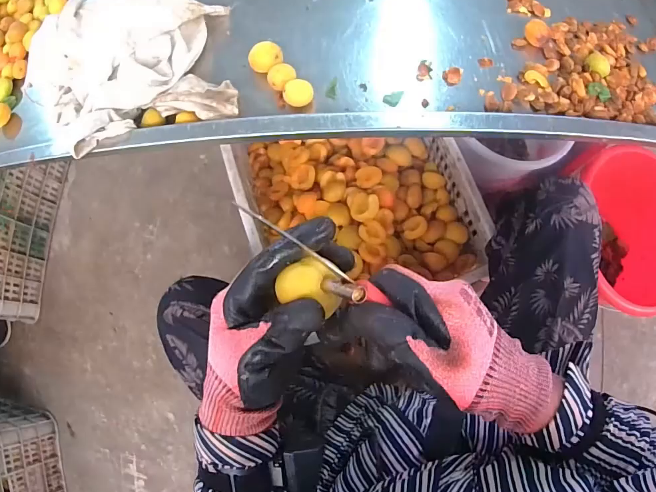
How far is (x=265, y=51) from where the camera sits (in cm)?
49.8

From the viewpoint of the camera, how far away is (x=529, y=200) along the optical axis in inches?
17.87

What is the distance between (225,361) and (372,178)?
47.7cm

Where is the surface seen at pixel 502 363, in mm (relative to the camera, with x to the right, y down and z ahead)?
(105, 73, 226)

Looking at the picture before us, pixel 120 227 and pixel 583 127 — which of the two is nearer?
pixel 583 127

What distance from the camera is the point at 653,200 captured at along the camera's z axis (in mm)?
698

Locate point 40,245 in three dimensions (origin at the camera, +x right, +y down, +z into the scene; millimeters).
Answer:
(-787, 7, 919)

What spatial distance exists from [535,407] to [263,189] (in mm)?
650

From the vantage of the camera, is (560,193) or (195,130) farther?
(195,130)

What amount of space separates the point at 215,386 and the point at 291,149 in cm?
57.5

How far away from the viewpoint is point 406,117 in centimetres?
45.9

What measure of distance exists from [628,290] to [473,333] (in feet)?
2.563

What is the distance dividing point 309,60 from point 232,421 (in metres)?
0.473

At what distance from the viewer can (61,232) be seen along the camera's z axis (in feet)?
3.165

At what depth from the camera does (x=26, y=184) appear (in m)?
0.842

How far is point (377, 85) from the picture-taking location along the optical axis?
0.519m

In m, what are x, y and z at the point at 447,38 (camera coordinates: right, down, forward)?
(0.174, -0.302, 0.525)

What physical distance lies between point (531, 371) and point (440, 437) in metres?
0.151

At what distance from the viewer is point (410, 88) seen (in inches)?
20.04

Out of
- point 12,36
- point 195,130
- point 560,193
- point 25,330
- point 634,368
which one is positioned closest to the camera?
point 560,193

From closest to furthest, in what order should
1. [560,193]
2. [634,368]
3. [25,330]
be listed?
1. [560,193]
2. [634,368]
3. [25,330]

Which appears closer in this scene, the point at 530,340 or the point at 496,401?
the point at 496,401

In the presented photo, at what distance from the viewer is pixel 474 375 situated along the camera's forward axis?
8.62 inches
